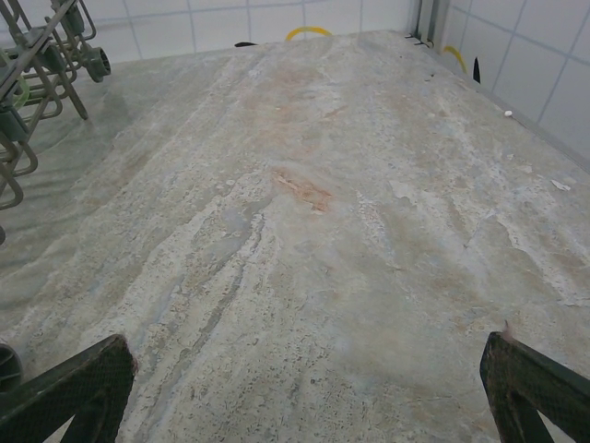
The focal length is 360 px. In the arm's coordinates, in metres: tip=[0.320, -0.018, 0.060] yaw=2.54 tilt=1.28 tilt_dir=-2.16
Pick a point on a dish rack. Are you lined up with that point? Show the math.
Dish rack: at (40, 66)
Spot straight below the gripper: (313, 425)
Gap right in the image ≈ -0.168 m
Gap up in the image ≈ 0.186 m
Image right, in the arm's axes = (cos(yaw), sin(yaw)) = (cos(2.54), sin(2.54)) = (-0.824, 0.566)
Image up, in the arm's axes = (-sin(yaw), cos(yaw)) = (-0.566, -0.824)
Move = gap right * image right + gap up * image up = -0.168 * (-0.824, 0.566) + 0.186 * (-0.566, -0.824) = (0.033, -0.248) m
New position = tip + move = (0.320, -0.018) + (0.033, -0.248) = (0.353, -0.266) m
Distance to move = sqrt(0.033^2 + (-0.248)^2) = 0.250 m
Lined up (within 0.02 m)? 0.250 >= 0.02, so no
